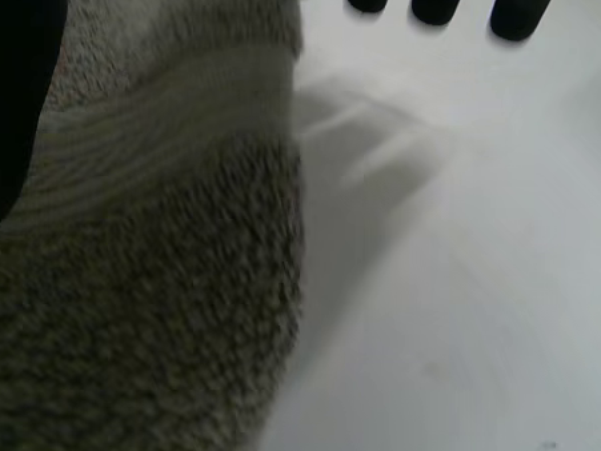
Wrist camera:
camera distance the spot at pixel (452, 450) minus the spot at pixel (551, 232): -3.3 in
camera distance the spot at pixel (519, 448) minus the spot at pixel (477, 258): -1.6 in
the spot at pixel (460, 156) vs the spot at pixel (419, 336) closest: the spot at pixel (419, 336)
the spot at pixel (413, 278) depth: 7.3 in
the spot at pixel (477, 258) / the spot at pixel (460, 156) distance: 2.2 in
